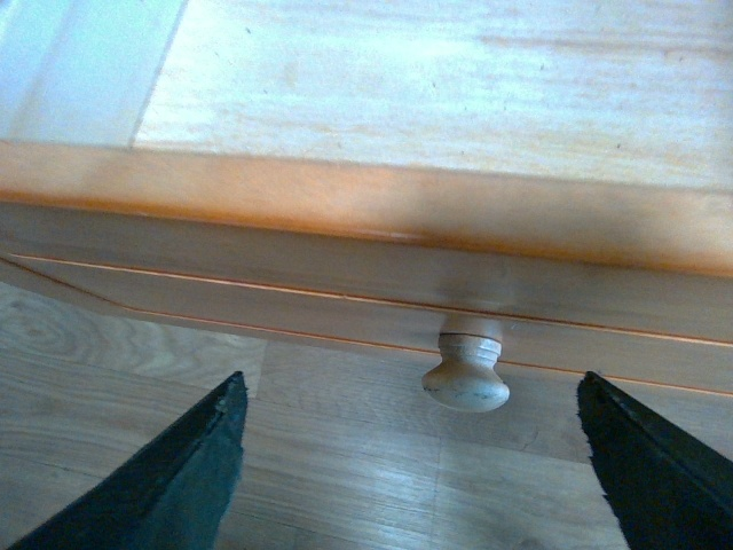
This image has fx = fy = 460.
- I want to know how far pixel <285, 385> is from the camera. Report lengths in inches. Just the number.
= 18.4
- What's the distance from my viewpoint to pixel <109, 99> (inches)? Just the number.
= 7.7
- Q: distance between the round knob located at <466, 371> and pixel <78, 319> (inches)? Just the number.
= 21.3
- How far off is the round knob located at <466, 371> from whoever took this picture (inches)? Just the number.
= 4.8
- In this picture, how far from the camera is pixel <246, 87> (inches)? Just the number.
= 8.6
- Please estimate how far pixel <285, 385> lies from pixel <246, 87>. Report lengths in inches. Just the number.
= 12.6
- What's the distance to pixel <78, 319> from the camera position (inches)? Just the number.
= 20.7
